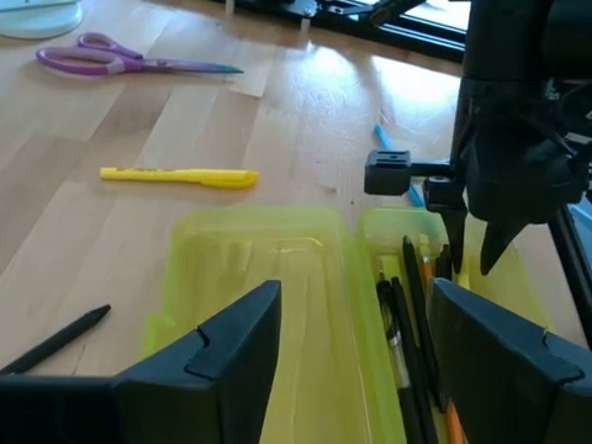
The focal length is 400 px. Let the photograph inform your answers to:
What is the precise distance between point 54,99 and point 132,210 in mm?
163

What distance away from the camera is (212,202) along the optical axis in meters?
0.358

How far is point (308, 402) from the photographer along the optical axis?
270mm

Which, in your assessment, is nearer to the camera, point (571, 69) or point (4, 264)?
point (571, 69)

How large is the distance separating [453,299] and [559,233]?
1.332 ft

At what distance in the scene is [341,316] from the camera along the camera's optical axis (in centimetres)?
31.3

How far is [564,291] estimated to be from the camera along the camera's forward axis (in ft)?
1.215

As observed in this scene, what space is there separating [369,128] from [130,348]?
0.338 metres

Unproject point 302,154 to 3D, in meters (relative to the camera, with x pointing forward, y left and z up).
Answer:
(0.416, -0.007, 0.070)

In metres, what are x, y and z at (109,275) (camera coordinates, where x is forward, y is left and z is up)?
(0.299, 0.139, -0.040)

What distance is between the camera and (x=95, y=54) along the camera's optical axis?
0.438m

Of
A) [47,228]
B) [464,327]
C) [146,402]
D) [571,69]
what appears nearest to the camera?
[146,402]

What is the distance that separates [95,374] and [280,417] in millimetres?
123

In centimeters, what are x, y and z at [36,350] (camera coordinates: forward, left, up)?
(25.5, 16.6, -8.2)

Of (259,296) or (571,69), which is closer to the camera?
(259,296)

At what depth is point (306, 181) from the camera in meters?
0.394

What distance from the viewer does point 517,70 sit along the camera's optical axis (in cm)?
24.3

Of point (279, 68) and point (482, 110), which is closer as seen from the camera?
point (482, 110)

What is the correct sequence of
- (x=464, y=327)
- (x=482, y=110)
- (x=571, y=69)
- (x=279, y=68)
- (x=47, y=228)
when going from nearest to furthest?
(x=464, y=327) → (x=571, y=69) → (x=482, y=110) → (x=47, y=228) → (x=279, y=68)

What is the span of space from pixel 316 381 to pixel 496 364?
0.751ft

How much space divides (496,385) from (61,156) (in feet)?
1.273

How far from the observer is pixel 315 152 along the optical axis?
0.423 meters

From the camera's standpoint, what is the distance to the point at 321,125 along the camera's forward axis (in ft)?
1.483
